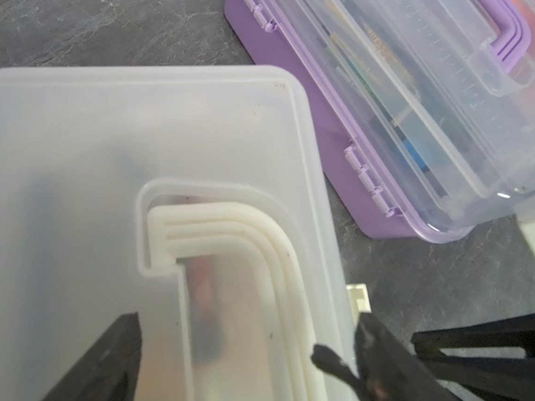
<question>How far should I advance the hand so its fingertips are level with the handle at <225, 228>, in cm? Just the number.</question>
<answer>3.3</answer>
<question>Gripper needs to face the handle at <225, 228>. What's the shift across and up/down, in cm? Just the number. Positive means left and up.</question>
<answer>[0.6, 1.1]</answer>
